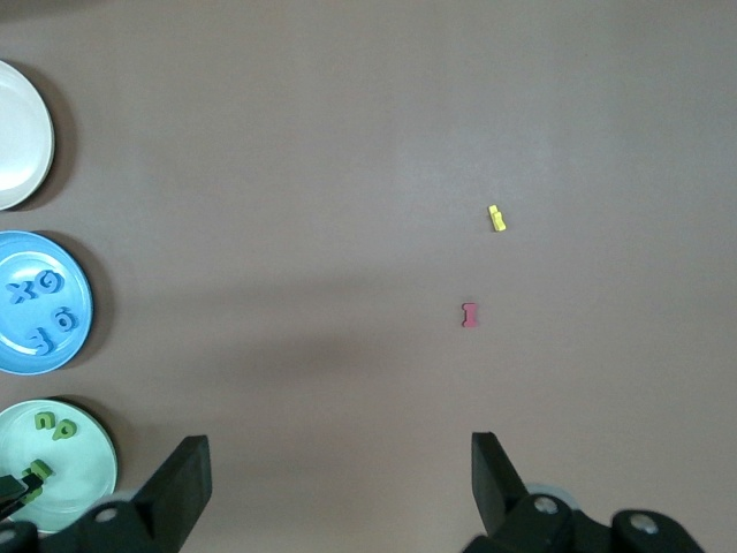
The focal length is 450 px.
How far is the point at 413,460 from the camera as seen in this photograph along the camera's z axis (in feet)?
2.04

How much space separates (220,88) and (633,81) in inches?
20.57

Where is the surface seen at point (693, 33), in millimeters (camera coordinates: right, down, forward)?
(393, -297, 538)

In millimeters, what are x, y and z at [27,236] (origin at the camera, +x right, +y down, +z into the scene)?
(-461, -56, 591)

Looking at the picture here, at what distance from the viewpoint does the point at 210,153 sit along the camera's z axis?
0.59m

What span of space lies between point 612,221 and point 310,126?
0.41 metres

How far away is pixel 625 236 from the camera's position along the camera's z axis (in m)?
0.57

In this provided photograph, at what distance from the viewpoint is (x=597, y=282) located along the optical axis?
0.58 meters

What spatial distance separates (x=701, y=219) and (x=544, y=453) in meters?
0.37

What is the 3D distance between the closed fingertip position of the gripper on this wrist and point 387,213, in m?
0.45

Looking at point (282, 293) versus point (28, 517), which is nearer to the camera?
point (282, 293)

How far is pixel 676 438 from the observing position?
600 millimetres

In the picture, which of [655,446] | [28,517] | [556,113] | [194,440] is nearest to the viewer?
[194,440]

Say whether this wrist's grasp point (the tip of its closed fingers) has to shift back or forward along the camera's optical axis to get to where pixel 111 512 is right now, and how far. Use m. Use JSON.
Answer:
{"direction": "back", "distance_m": 0.060}

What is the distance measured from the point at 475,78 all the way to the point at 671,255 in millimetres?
341

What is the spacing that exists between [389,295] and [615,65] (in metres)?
0.40

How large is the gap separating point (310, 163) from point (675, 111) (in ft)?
1.52

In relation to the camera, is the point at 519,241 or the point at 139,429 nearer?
the point at 519,241

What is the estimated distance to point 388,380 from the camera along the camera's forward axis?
0.61 m

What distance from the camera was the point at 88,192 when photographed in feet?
1.97

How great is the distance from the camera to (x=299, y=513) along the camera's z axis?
64.2 centimetres

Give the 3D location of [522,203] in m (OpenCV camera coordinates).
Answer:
(0.195, -0.097, 0.574)

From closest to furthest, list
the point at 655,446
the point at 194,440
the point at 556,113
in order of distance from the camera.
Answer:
the point at 194,440
the point at 556,113
the point at 655,446

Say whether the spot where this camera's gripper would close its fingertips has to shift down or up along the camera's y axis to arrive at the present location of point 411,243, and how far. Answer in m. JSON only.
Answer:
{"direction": "up", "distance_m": 0.105}

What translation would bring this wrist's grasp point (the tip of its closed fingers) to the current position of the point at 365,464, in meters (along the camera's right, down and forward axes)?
(0.003, 0.204, 0.464)

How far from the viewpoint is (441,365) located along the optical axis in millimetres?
605

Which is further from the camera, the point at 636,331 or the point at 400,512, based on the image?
the point at 400,512
